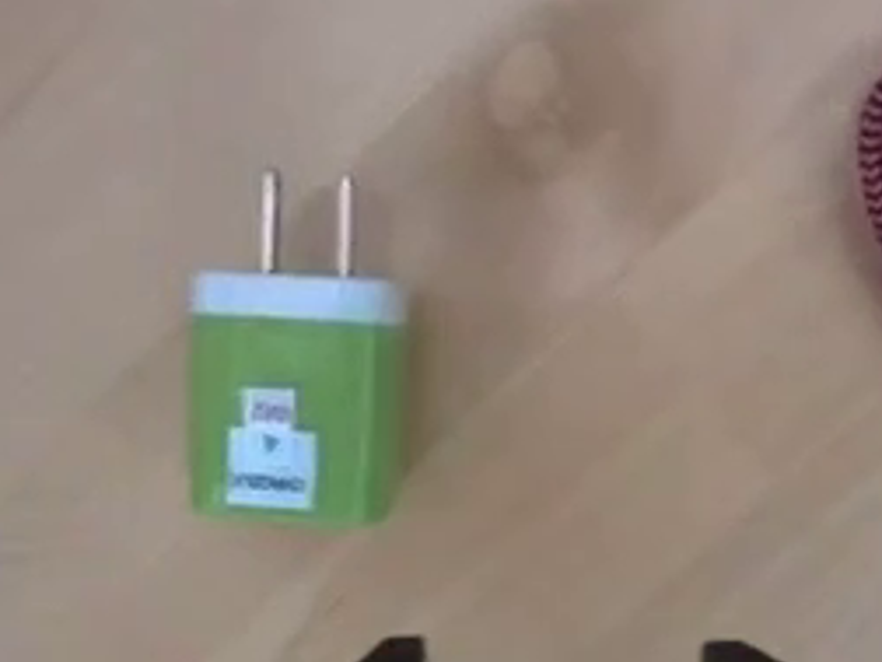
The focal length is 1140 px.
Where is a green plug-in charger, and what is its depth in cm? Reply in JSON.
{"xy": [295, 334], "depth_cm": 16.3}
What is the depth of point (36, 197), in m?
0.19
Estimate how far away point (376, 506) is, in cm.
17.2
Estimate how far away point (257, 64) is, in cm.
19.0
